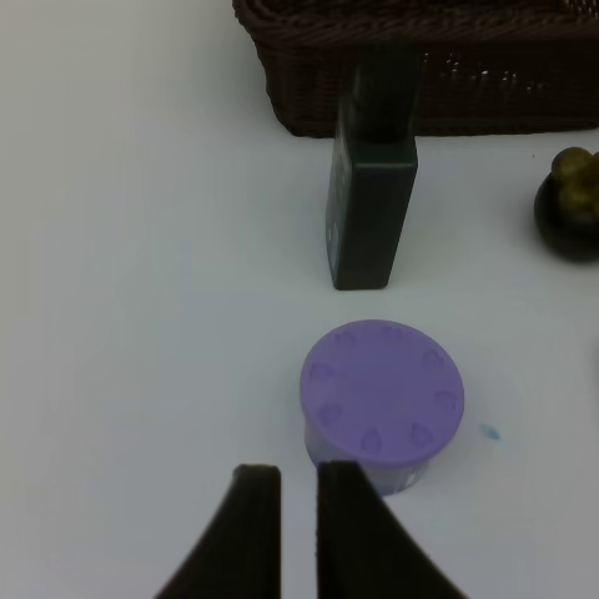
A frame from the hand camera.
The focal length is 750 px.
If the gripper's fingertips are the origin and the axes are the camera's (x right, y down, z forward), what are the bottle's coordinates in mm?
[44, -99, 244]
